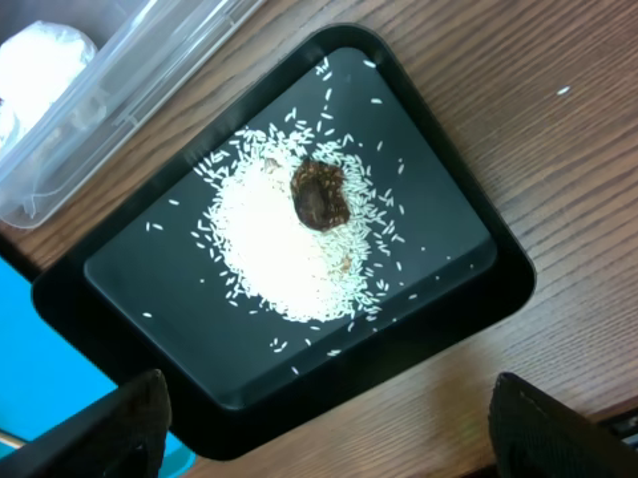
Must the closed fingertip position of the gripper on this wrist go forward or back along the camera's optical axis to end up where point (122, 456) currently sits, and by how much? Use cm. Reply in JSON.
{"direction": "back", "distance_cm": 1.8}

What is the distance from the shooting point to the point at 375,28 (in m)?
0.23

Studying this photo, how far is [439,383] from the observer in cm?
32.3

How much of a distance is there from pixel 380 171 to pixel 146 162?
149 mm

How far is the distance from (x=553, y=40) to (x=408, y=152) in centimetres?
9.4

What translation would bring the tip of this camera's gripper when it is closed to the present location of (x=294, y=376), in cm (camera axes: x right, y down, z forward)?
(-2.0, 7.1, 23.5)

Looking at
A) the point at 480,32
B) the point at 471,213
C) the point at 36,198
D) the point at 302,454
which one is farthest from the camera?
the point at 302,454

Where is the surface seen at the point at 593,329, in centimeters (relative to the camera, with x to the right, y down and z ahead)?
(18.8, 6.3, 29.0)

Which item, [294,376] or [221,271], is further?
[294,376]

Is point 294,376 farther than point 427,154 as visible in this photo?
Yes

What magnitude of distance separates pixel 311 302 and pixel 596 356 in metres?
0.20

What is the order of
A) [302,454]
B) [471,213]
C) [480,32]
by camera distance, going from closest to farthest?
1. [480,32]
2. [471,213]
3. [302,454]

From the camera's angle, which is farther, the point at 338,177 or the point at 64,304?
the point at 64,304

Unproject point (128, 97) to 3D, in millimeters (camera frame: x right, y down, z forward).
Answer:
(-111, -83, 252)

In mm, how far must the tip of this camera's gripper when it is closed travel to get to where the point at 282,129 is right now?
190

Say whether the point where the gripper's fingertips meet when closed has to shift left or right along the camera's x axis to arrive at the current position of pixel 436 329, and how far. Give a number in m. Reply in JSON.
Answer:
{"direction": "right", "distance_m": 0.075}

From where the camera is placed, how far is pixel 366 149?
25.5cm

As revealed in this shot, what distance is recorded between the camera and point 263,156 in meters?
0.26

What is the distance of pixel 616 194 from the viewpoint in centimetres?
25.2

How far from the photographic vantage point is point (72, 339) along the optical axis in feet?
0.95

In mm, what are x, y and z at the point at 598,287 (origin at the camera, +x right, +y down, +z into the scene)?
(183, 32, 277)

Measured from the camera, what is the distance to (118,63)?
0.545 ft

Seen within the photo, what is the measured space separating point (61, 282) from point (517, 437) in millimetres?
300

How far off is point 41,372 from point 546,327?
39.5cm

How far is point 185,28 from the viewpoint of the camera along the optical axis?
0.777 feet

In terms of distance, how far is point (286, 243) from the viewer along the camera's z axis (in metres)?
0.28

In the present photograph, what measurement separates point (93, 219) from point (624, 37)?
0.34 metres
